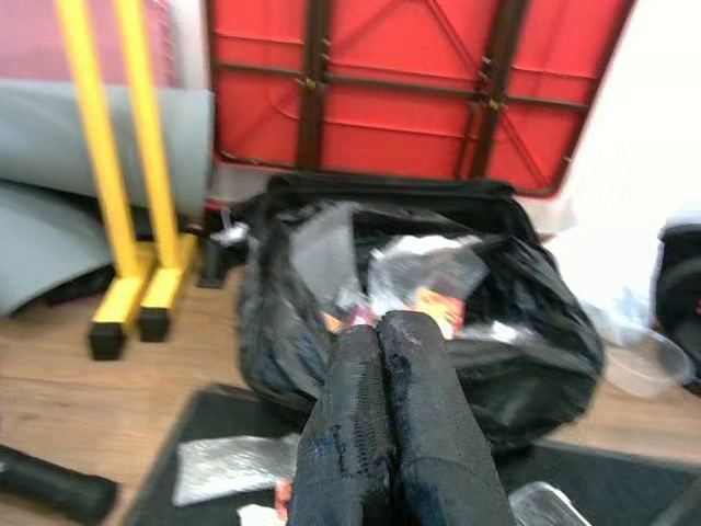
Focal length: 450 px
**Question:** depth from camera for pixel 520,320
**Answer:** Roughly 0.693 m.

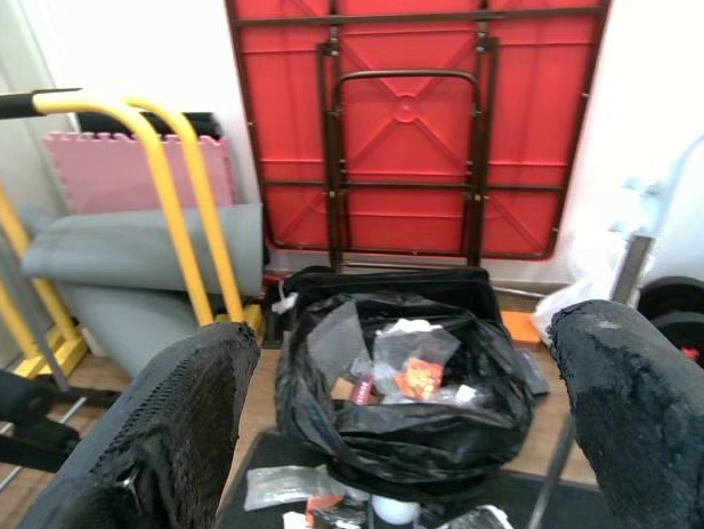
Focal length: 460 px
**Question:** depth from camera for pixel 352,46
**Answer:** Roughly 1.122 m.

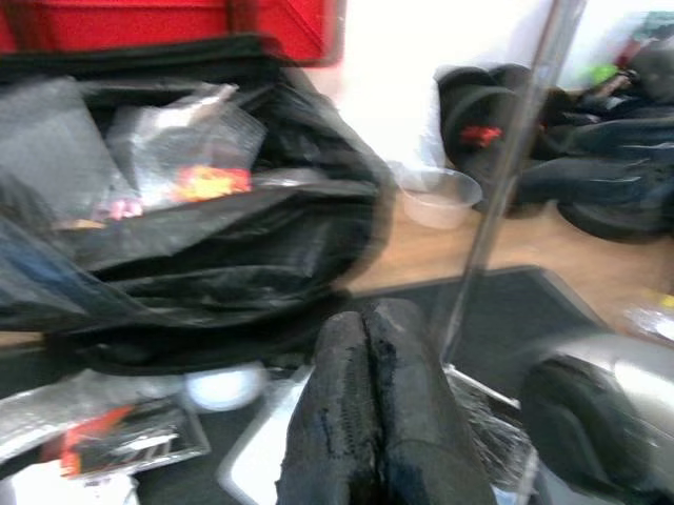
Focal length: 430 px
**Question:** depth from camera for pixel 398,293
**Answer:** Roughly 0.760 m.

